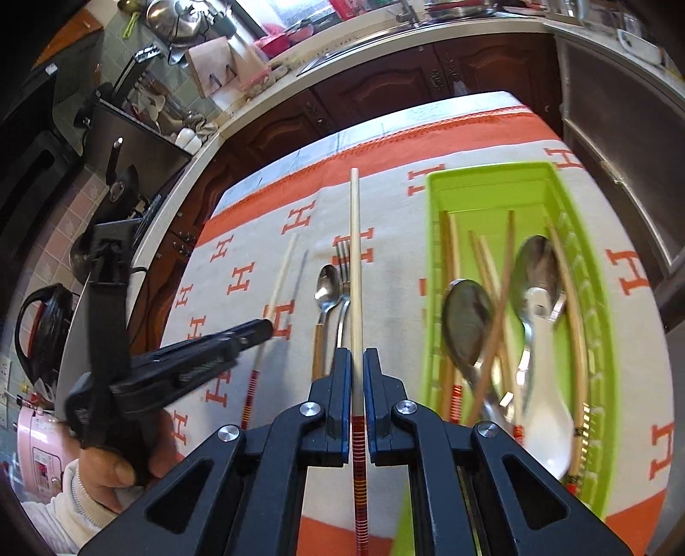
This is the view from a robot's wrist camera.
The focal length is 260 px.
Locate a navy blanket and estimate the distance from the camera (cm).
I can't answer that: there isn't a navy blanket in the photo.
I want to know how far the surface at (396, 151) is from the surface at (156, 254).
approximately 56.3 centimetres
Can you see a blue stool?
no
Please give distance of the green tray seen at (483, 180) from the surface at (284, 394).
approximately 26.4 centimetres
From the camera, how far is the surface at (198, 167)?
approximately 60.6 centimetres
